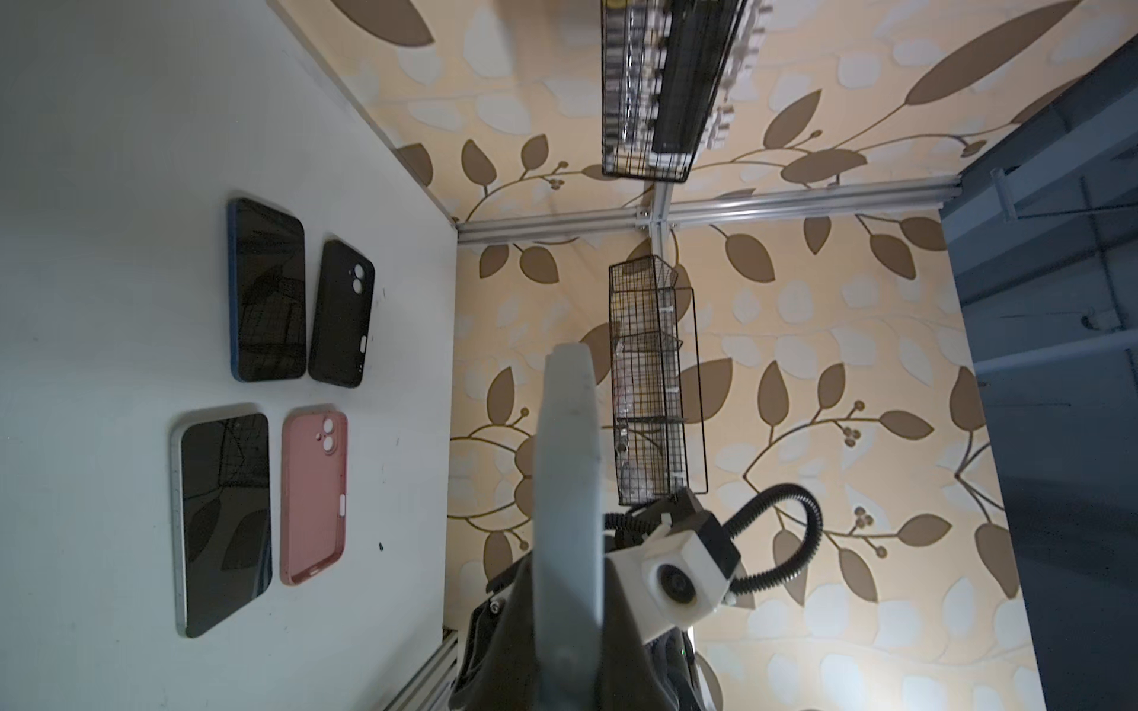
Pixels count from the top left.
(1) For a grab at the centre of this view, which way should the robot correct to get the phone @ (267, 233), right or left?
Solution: Left
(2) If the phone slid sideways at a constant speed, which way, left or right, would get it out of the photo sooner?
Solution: Left
